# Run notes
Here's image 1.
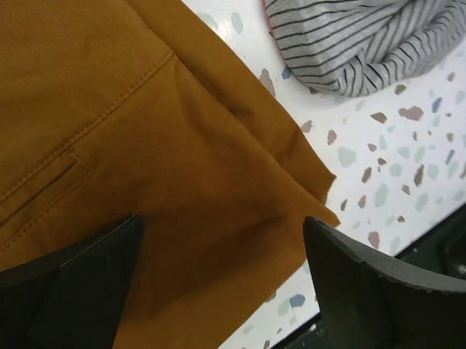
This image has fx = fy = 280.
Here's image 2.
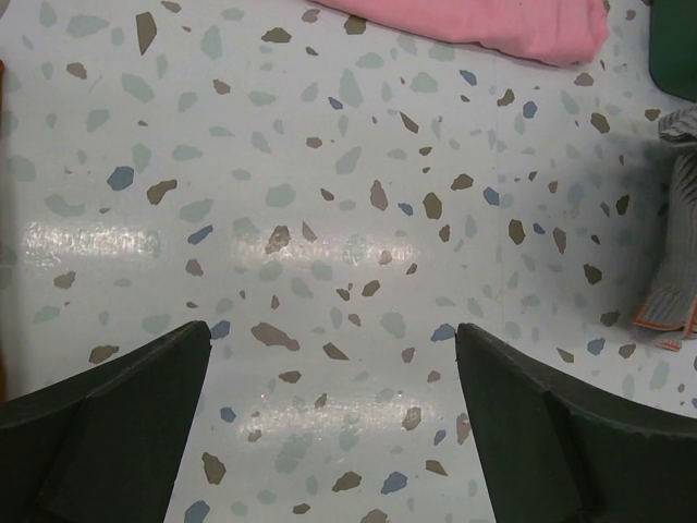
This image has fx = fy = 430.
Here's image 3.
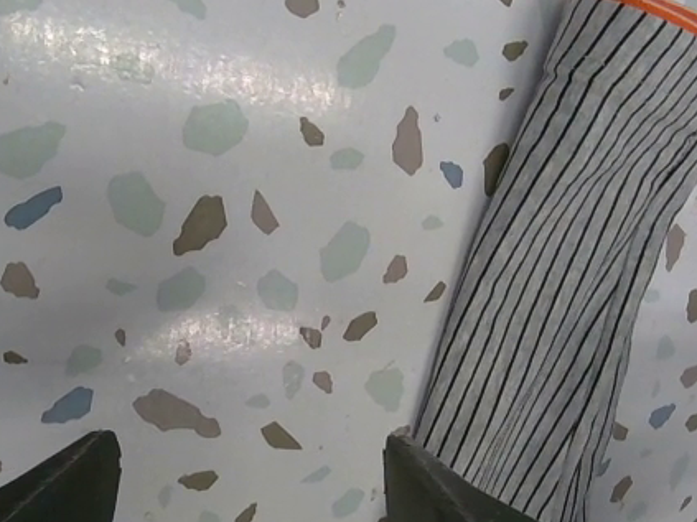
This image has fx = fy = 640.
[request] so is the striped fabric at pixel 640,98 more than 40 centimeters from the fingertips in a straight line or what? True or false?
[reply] False.
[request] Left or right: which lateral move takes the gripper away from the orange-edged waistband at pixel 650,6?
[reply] Left.
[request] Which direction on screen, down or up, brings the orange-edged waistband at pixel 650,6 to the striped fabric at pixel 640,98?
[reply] Down.
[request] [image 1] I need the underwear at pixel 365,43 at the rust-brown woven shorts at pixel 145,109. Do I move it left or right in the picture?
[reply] Left.
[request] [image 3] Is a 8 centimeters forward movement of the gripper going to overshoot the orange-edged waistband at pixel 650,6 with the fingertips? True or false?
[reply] False.
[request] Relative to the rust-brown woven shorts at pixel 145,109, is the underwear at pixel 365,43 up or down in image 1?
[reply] Up.
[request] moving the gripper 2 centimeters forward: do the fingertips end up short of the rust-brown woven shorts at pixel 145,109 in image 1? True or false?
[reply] True.
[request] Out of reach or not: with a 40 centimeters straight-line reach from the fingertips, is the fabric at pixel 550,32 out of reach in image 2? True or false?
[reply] False.
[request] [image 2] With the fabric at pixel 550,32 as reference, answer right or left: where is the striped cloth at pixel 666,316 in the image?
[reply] Right.
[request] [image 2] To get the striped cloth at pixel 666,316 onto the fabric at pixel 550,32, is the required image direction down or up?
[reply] Up.
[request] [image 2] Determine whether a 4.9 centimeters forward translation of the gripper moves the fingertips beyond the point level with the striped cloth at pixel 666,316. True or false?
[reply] False.
